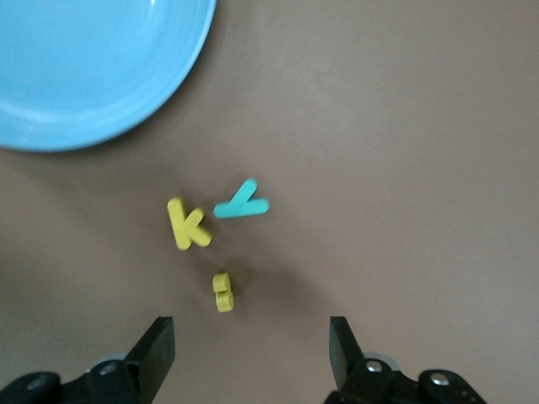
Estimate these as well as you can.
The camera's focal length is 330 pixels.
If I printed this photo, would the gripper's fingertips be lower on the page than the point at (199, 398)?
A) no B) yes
A
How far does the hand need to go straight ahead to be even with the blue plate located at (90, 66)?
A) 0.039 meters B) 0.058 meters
A
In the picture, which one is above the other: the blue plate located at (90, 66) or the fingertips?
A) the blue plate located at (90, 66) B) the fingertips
A
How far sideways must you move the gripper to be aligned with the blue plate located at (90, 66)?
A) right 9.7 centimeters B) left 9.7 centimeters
B
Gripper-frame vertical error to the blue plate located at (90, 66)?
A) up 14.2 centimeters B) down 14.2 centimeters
A
